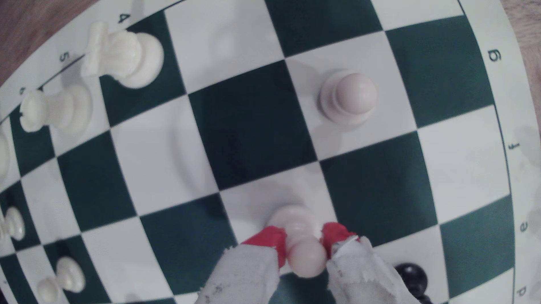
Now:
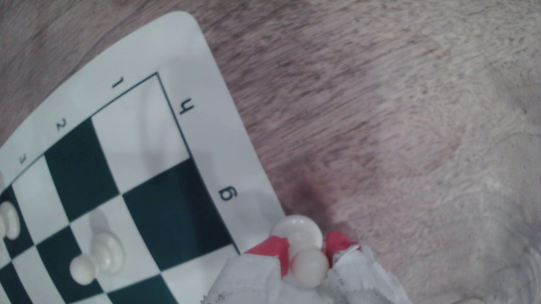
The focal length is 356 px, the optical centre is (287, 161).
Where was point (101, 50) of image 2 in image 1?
out of view
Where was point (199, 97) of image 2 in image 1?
out of view
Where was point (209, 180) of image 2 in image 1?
[479, 40]
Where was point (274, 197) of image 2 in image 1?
[523, 70]
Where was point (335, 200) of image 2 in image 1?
out of view
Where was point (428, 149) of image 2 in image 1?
out of view
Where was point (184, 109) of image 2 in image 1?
out of view
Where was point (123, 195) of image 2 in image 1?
[387, 31]
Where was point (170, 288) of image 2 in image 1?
[423, 153]
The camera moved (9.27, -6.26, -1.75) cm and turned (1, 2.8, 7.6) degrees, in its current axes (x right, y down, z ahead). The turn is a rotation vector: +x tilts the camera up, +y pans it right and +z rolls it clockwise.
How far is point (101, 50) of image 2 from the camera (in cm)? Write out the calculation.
In image 1: out of view, so can't triangulate
Depth: about 12.8 cm
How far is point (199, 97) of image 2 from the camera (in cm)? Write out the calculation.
In image 1: out of view, so can't triangulate
Depth: about 13.0 cm
